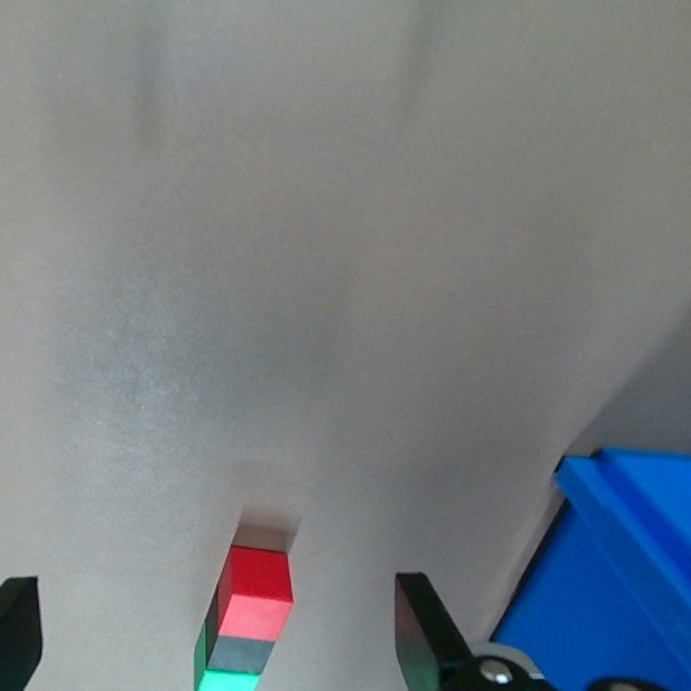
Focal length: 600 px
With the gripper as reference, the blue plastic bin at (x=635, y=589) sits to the right.
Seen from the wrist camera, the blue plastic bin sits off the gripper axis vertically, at 5.9 cm down.
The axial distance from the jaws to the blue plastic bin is 10.9 cm.
